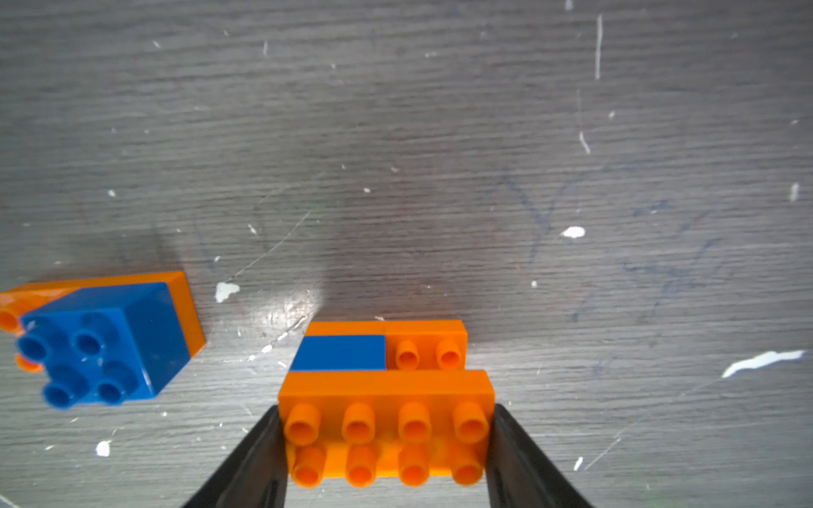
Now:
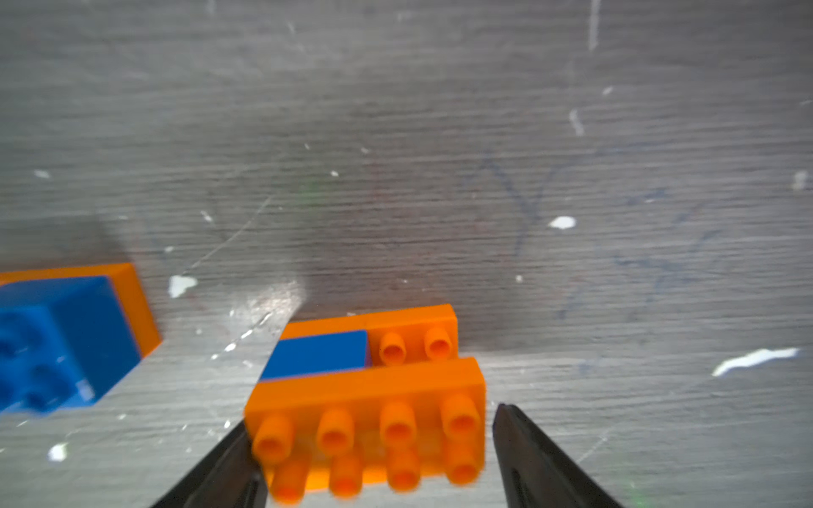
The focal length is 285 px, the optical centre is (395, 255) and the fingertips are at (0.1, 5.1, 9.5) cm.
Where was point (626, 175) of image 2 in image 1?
[631, 189]
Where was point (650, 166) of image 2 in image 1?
[654, 180]
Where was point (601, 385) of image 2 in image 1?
[614, 385]
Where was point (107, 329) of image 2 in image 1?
[164, 331]
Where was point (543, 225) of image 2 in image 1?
[556, 234]
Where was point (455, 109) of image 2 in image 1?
[475, 133]
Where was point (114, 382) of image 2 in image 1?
[168, 379]
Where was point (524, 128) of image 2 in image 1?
[537, 148]
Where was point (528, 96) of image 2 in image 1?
[541, 120]
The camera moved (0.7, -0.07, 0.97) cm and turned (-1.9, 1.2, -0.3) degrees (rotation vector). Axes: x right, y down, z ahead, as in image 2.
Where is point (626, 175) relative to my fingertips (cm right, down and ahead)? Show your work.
Same point in image 1: (631, 189)
Lens distortion: small
With the camera's turn undone = (631, 189) rotated by (1.9, -1.2, 0.3) degrees = (623, 181)
Shift in y = 181 - 175 = 6 px, too small to triangulate
Depth by eye ≈ 9.0 cm
Right of the camera = (x - centre x) * depth / focal length = (626 - 395) * 9.0 / 285 = 7.3 cm
Down from the camera = (y - centre y) * depth / focal length = (175 - 255) * 9.0 / 285 = -2.5 cm
Offset = (right, down, depth) - fingertips = (7.3, -2.5, 9.0) - (0.1, 5.1, 9.5) = (7.2, -7.6, -0.5) cm
Between the fingers? no
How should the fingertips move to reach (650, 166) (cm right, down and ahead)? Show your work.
Same point in image 1: (654, 180)
Lens distortion: small
With the camera's turn undone = (654, 180) rotated by (1.9, -1.2, 0.3) degrees = (646, 173)
Shift in y = 173 - 166 = 7 px, too small to triangulate
Depth by eye ≈ 8.9 cm
Right of the camera ≈ 8.0 cm
Down from the camera ≈ -2.6 cm
Offset = (right, down, depth) - fingertips = (8.0, -2.6, 8.9) - (0.1, 5.1, 9.5) = (7.9, -7.7, -0.6) cm
Between the fingers? no
